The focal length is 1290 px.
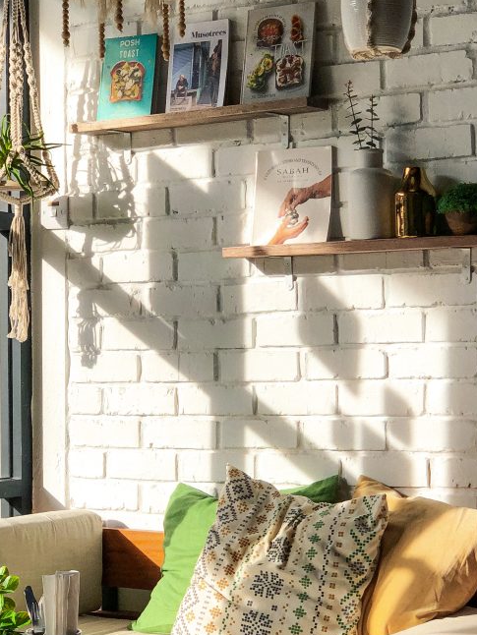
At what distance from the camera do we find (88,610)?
399cm

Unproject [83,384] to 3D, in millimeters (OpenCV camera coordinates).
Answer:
(-511, 222, 4247)

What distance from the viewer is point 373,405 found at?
3.72m

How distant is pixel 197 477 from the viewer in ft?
13.2

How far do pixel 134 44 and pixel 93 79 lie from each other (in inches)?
7.6

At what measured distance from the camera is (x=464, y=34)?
360 cm

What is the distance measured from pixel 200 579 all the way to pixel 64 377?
1.10 metres

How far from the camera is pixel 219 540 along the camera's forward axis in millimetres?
3468

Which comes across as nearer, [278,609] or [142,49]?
[278,609]

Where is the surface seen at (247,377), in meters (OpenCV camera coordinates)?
(0.03, 0.19, 3.95)

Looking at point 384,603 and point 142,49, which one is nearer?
point 384,603

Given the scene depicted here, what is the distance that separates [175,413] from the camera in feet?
13.4

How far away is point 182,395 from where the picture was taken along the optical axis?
160 inches

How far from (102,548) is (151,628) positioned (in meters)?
0.51

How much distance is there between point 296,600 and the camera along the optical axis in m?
3.22

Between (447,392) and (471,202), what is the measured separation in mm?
548

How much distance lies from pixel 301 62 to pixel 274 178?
0.35 metres

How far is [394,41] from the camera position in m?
3.27

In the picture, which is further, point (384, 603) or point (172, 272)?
point (172, 272)

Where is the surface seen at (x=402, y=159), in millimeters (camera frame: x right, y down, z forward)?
(467, -448, 3693)

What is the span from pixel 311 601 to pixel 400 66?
1.53m
